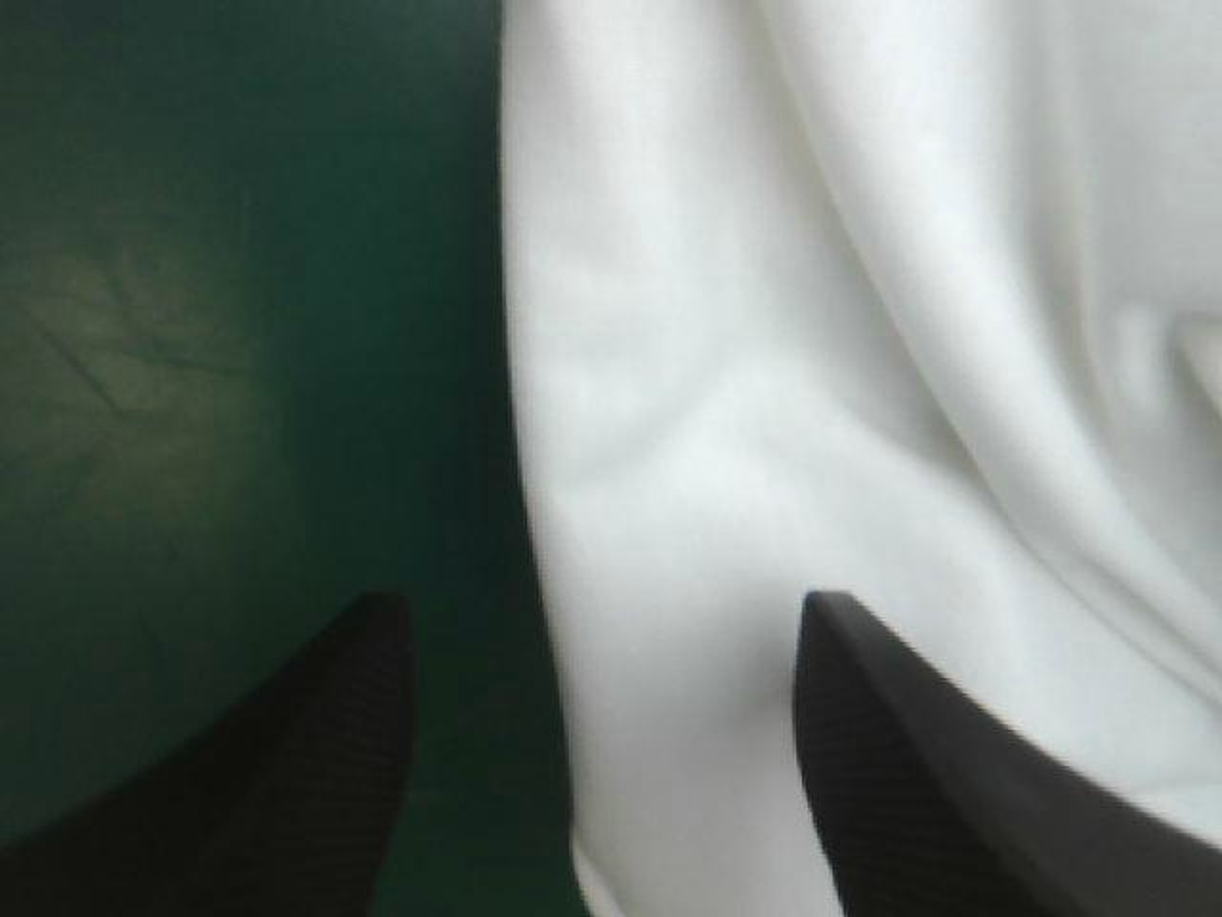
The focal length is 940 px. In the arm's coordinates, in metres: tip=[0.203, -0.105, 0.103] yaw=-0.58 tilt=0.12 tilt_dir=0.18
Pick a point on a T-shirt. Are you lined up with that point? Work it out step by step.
T-shirt: pixel (860, 383)
Going straight down, the gripper lands at: (602, 590)
Error right in the picture: about 0.041 m
Error up in the picture: about 0.027 m
Picture right, in the arm's axes = (cos(yaw), sin(yaw)) = (cos(-0.58), sin(-0.58)) = (0.836, -0.548)
Picture up, in the arm's axes = (-sin(yaw), cos(yaw)) = (0.548, 0.836)
Move = error right * picture right + error up * picture up = 0.041 * (0.836, -0.548) + 0.027 * (0.548, 0.836) = (0.049, 0.000) m
Goal = tip + move = (0.203, -0.105) + (0.049, 0.000) = (0.252, -0.105) m
Distance to move = sqrt(0.049^2 + 0.000^2) = 0.049 m
Lined up (within 0.02 m)? 0.049 >= 0.02, so no
